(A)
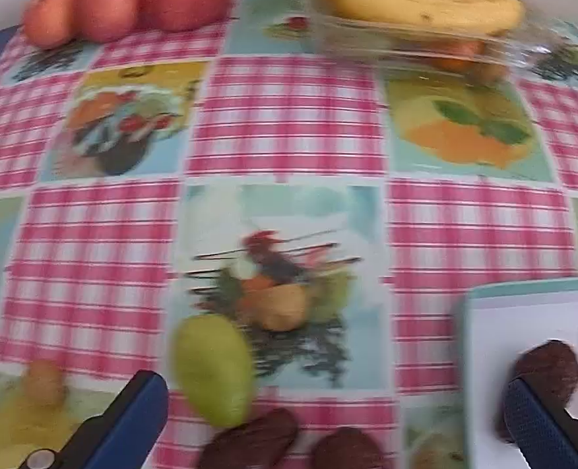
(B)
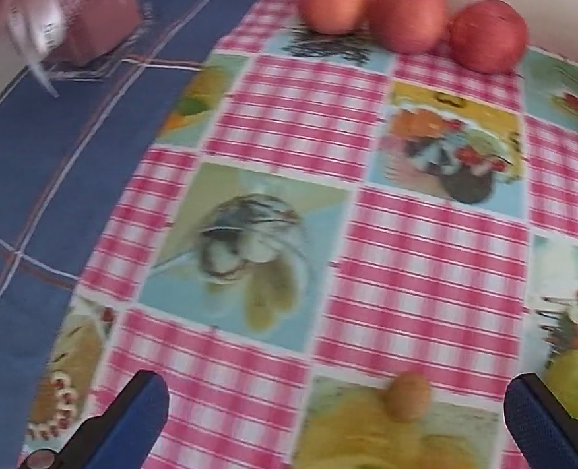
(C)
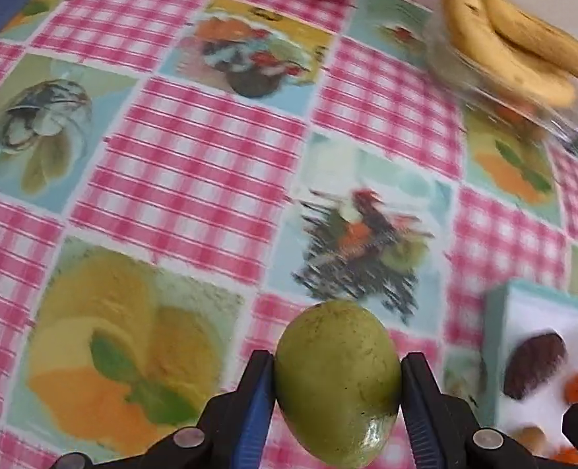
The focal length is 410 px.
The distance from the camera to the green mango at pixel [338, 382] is 3.9 in.
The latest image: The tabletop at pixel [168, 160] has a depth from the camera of 9.8 in.
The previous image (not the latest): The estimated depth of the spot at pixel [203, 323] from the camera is 9.5 in.
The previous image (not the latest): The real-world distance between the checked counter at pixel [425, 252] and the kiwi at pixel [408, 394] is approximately 3.8 in.
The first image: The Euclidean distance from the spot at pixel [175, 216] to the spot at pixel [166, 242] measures 0.7 in.
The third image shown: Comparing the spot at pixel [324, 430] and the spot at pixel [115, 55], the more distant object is the spot at pixel [115, 55].
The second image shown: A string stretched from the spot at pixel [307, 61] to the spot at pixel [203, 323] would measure 9.6 in.
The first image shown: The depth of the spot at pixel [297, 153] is 9.7 in.
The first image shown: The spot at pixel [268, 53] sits 12.0 in from the camera.
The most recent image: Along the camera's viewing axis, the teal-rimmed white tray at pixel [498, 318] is 9.2 in out.
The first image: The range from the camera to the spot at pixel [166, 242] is 9.0 in.
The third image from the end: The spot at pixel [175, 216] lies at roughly 9.2 in from the camera.
